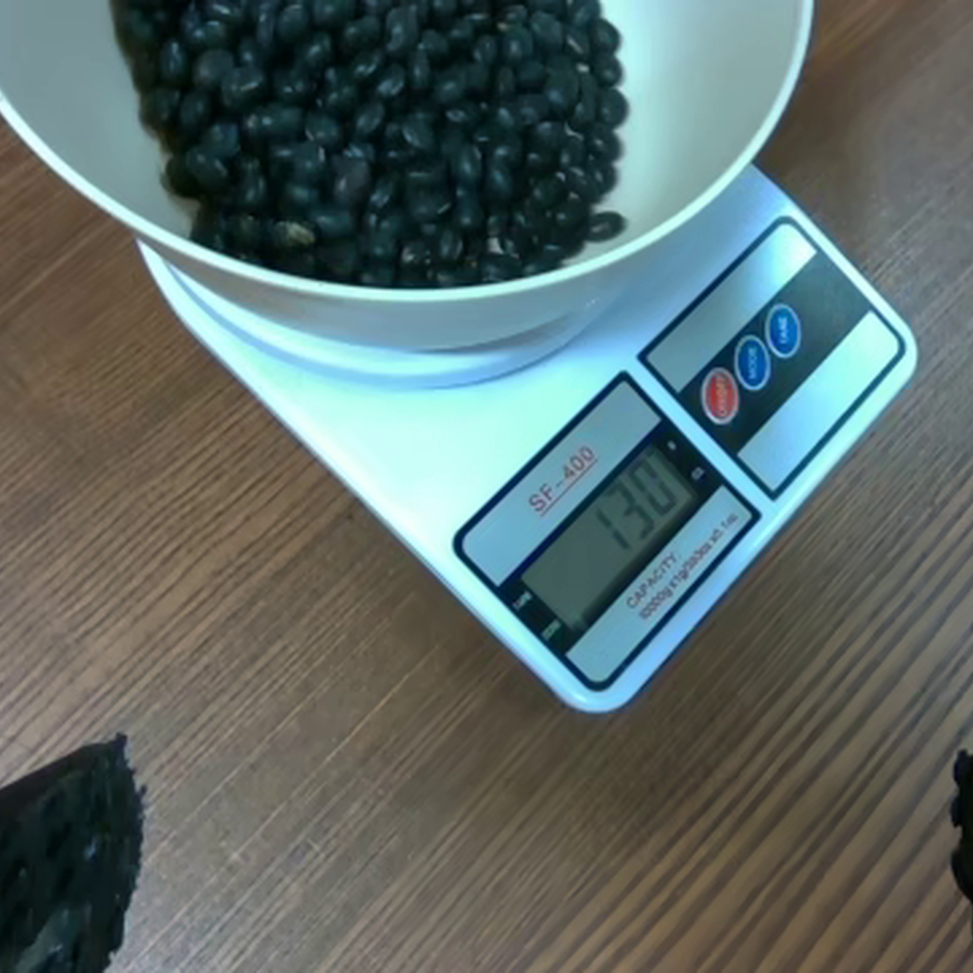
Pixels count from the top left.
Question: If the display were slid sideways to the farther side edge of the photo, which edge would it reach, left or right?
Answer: left

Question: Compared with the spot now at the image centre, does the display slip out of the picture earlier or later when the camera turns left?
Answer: earlier

